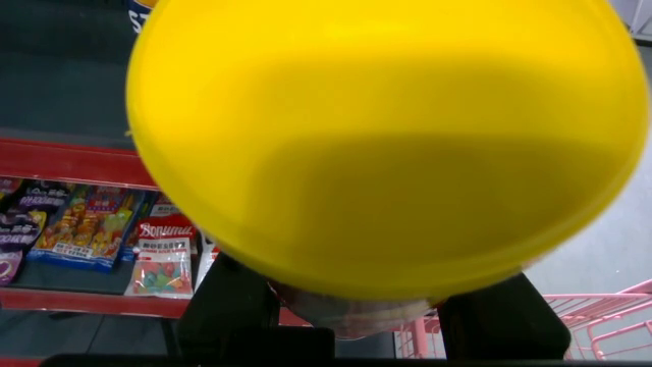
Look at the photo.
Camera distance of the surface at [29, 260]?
667 mm
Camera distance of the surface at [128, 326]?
969 mm
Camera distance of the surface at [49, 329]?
947 mm
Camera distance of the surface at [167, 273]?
669 mm
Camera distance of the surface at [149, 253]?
680 mm
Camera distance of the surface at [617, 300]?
544 mm
